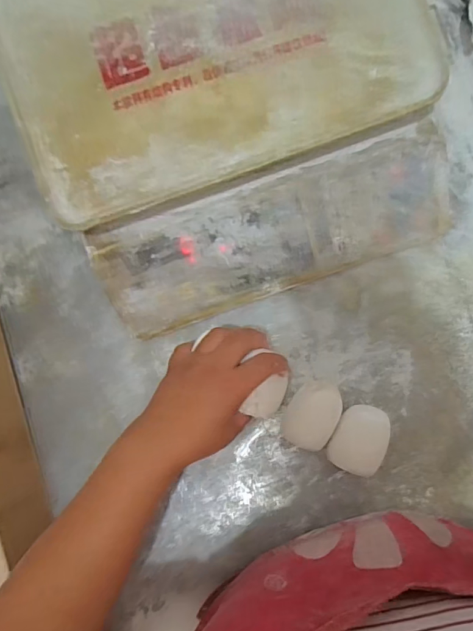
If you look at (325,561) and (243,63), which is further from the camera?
(243,63)

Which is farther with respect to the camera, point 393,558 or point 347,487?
point 347,487

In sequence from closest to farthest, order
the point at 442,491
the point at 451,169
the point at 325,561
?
the point at 325,561 < the point at 442,491 < the point at 451,169

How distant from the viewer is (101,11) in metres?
0.429

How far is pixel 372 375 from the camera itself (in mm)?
410

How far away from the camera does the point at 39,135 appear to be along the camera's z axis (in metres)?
0.414

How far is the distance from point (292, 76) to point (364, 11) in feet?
0.250

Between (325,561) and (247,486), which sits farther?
(247,486)

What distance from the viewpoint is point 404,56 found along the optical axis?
369 mm

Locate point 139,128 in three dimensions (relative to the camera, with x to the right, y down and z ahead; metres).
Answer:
(-0.070, -0.138, 0.401)

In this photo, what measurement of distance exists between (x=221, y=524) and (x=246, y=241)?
281 millimetres

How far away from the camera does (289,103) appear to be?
380 millimetres

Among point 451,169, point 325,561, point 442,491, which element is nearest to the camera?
point 325,561

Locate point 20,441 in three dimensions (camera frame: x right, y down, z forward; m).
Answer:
(-0.210, 0.133, 0.439)

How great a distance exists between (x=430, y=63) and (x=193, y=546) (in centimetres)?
47.8

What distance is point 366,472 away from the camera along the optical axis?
0.361m

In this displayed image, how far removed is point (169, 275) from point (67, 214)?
89 mm

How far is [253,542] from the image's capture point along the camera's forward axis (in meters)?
0.398

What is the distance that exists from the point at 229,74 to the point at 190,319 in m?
0.203

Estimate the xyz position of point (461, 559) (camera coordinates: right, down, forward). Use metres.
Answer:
(0.181, 0.197, 0.277)

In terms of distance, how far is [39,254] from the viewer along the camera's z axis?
1.652ft

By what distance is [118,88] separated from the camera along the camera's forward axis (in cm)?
41.2

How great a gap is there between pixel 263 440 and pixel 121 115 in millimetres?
302
